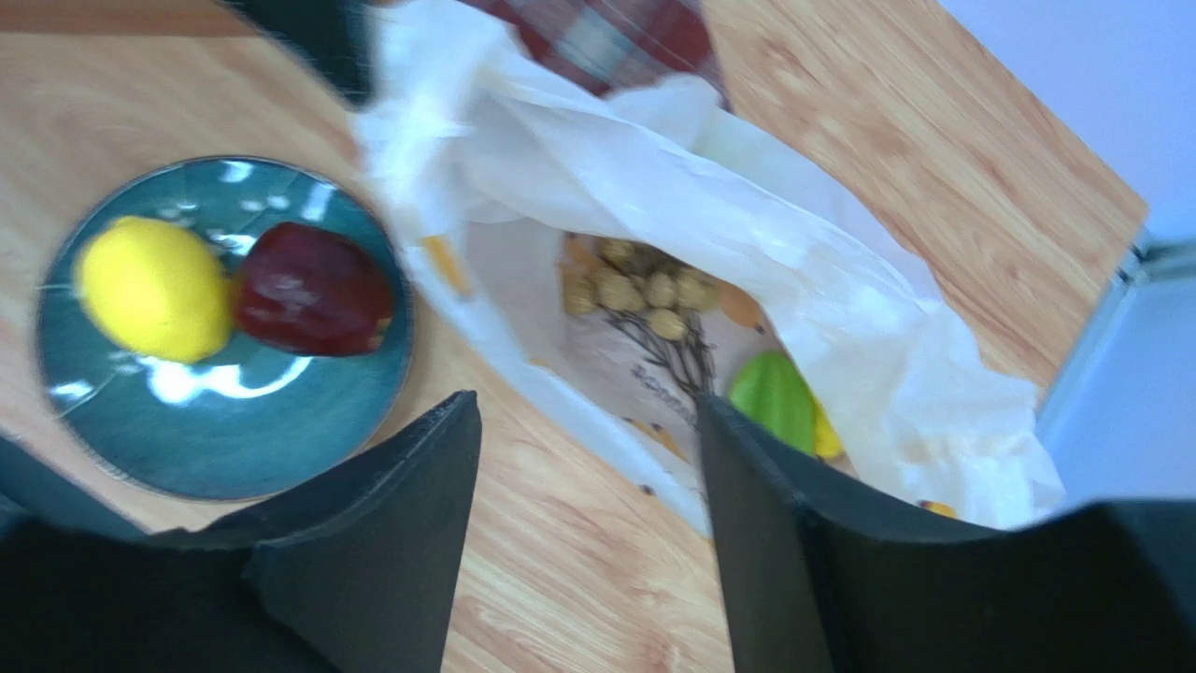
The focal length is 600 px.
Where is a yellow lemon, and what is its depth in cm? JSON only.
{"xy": [151, 286], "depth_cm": 31.3}
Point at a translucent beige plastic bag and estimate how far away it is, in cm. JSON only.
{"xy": [591, 171], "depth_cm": 24.4}
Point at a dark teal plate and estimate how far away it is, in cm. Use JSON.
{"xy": [221, 428], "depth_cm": 36.5}
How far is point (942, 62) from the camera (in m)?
0.516
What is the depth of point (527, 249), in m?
0.422
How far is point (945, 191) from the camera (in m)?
0.507
